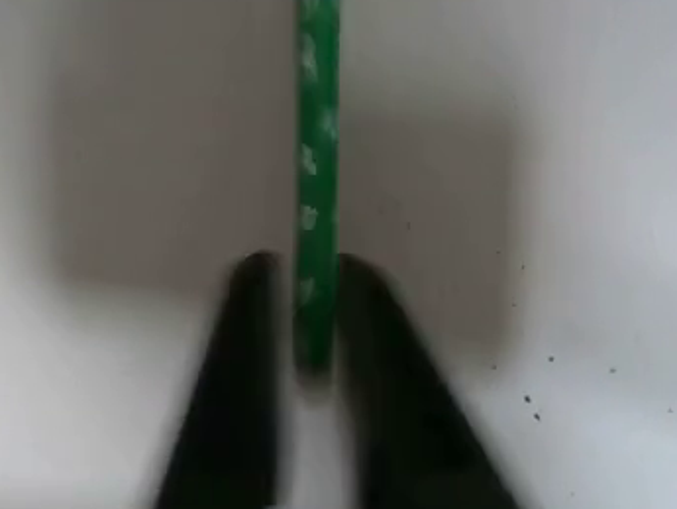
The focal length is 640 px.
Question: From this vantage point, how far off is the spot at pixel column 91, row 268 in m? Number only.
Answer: 0.149

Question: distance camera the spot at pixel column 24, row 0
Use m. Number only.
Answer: 0.137

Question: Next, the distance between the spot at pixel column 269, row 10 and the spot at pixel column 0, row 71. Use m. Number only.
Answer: 0.063

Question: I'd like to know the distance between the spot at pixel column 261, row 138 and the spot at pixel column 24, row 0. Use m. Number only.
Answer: 0.061

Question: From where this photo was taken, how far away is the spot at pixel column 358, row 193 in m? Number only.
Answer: 0.144

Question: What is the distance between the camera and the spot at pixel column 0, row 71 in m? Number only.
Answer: 0.140

